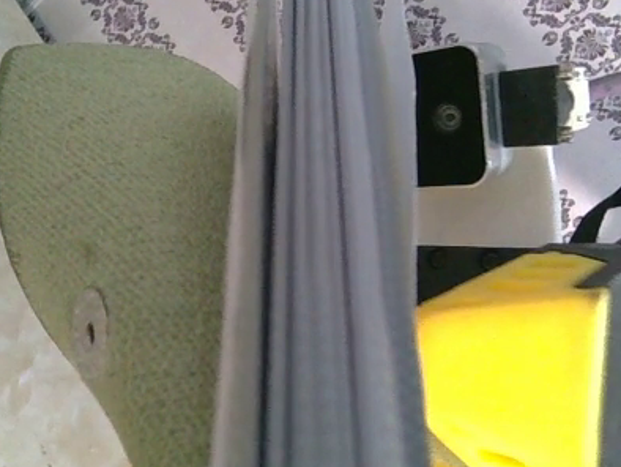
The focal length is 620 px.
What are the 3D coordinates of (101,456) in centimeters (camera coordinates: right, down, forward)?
(-15.1, 16.1, 43.8)

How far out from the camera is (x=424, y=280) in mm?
186

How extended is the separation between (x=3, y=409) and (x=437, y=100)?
0.349 m

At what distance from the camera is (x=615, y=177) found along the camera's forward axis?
2.140 feet

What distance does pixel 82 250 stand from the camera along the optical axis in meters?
0.071

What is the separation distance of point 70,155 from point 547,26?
0.661 meters

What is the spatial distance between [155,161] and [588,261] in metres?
0.100

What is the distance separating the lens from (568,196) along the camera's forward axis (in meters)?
0.667

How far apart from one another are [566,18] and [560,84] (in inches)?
20.17

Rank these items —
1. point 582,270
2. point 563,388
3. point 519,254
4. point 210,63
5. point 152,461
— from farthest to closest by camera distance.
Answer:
1. point 210,63
2. point 519,254
3. point 582,270
4. point 563,388
5. point 152,461

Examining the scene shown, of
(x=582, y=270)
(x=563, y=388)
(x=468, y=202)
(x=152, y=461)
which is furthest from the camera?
(x=468, y=202)

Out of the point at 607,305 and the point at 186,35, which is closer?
the point at 607,305

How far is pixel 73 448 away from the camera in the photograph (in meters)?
0.422

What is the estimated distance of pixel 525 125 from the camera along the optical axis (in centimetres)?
19.2

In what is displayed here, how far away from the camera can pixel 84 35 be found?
78.1 cm

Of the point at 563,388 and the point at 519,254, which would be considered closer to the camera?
the point at 563,388

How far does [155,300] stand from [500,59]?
16.1cm

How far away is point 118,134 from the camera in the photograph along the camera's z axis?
80mm

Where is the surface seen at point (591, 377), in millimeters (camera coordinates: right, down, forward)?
(47, 24, 105)

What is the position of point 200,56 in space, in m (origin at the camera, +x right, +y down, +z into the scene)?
(-0.133, -0.214, 0.747)

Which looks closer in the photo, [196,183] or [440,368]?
[196,183]

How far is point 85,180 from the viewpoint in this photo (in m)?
0.075

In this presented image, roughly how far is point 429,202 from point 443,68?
45mm
